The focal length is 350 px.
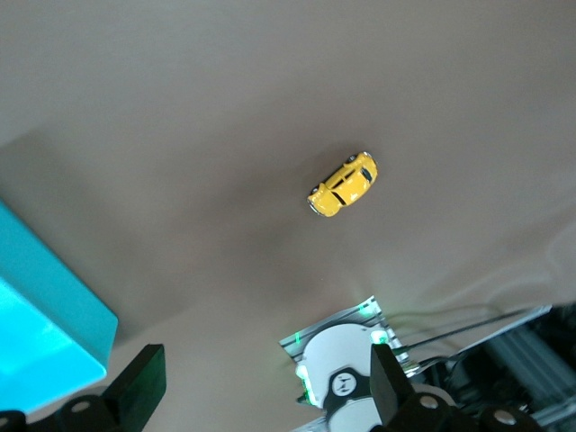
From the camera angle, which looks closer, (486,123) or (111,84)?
(111,84)

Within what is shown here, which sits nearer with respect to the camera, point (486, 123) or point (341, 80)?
point (341, 80)

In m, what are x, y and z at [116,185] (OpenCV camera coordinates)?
(-0.233, -0.046, 0.465)

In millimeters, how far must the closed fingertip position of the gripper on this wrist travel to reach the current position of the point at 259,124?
349

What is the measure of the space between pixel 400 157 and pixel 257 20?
0.885 feet

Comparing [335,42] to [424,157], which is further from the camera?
[424,157]

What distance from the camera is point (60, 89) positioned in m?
0.401

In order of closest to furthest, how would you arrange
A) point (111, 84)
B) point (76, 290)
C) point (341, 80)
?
point (111, 84) < point (341, 80) < point (76, 290)

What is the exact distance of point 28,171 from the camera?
438 mm

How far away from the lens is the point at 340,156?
499 mm

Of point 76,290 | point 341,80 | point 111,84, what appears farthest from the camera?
point 76,290

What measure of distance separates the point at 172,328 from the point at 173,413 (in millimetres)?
235

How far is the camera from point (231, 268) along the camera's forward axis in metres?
0.558

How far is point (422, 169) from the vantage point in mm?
529

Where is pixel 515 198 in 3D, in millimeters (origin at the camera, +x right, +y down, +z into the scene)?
(379, -36, 584)

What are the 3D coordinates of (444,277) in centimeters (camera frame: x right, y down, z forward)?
(28.5, 10.7, 64.5)

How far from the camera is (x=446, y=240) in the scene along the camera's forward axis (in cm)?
60.4

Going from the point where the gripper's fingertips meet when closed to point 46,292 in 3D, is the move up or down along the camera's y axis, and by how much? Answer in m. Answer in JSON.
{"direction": "down", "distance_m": 0.032}

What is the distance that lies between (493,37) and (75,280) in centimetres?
67.0

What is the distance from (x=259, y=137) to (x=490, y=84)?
32.9 centimetres

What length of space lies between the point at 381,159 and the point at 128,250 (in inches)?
15.59

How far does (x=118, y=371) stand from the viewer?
623 mm

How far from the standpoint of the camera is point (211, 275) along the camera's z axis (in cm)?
55.9

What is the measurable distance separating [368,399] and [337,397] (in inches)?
1.87

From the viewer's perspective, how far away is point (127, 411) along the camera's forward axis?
117mm

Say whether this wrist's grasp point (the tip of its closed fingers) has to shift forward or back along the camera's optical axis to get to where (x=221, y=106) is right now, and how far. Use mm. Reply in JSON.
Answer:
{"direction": "forward", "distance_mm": 275}

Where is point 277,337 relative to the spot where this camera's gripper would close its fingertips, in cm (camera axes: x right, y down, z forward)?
(-1.4, 15.6, 48.5)
